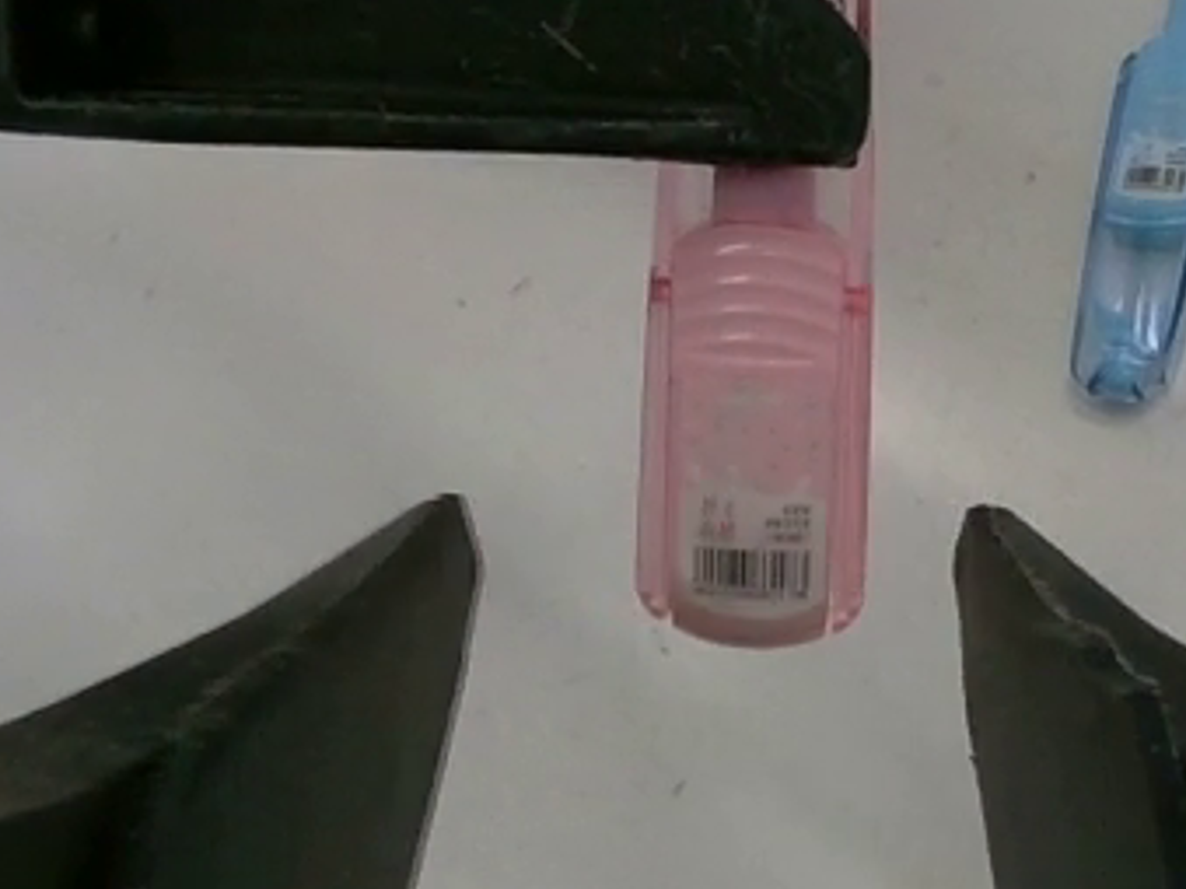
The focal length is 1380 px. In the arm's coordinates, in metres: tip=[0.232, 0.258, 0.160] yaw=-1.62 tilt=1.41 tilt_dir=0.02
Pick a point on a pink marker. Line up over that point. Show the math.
Pink marker: at (757, 306)
Spot straight below the gripper: (712, 540)
Gap right in the image ≈ 0.011 m
Gap up in the image ≈ 0.021 m
Image right, in the arm's axes = (cos(yaw), sin(yaw)) = (cos(-1.62), sin(-1.62)) = (-0.049, -0.999)
Image up, in the arm's axes = (-sin(yaw), cos(yaw)) = (0.999, -0.049)
Move = gap right × image right + gap up × image up = 0.011 × (-0.049, -0.999) + 0.021 × (0.999, -0.049) = (0.020, -0.012) m
New position = tip + move = (0.232, 0.258) + (0.020, -0.012) = (0.252, 0.246) m
Distance to move = √(0.020² + (-0.012)²) = 0.023 m
Lined up before moving (within 0.02 m)? 0.023 ≥ 0.02, so no
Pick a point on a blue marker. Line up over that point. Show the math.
Blue marker: at (1177, 96)
Spot straight below the gripper: (712, 540)
Gap right in the image ≈ 0.050 m
Gap up in the image ≈ 0.143 m
Image right, in the arm's axes = (cos(yaw), sin(yaw)) = (cos(-1.62), sin(-1.62)) = (-0.049, -0.999)
Image up, in the arm's axes = (-sin(yaw), cos(yaw)) = (0.999, -0.049)
Move = gap right × image right + gap up × image up = 0.050 × (-0.049, -0.999) + 0.143 × (0.999, -0.049) = (0.140, -0.057) m
New position = tip + move = (0.232, 0.258) + (0.140, -0.057) = (0.372, 0.201) m
Distance to move = √(0.140² + (-0.057)²) = 0.151 m
Lined up before moving (within 0.02 m)? 0.151 ≥ 0.02, so no
